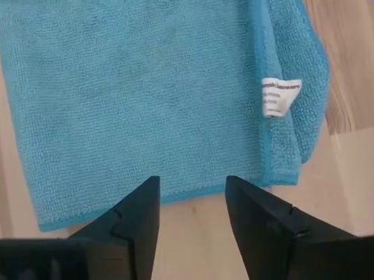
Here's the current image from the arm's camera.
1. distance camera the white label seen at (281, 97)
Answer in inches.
About 6.2 inches.
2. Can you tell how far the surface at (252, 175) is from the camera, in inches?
Looks like 6.4 inches.
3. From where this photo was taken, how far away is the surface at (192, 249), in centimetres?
It's about 15.9 centimetres away.
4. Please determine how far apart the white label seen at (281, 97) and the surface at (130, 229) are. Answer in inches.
The distance is about 5.1 inches.
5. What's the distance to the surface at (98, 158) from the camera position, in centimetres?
Depth: 16.0 centimetres.
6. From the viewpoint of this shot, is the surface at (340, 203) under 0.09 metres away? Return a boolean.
False
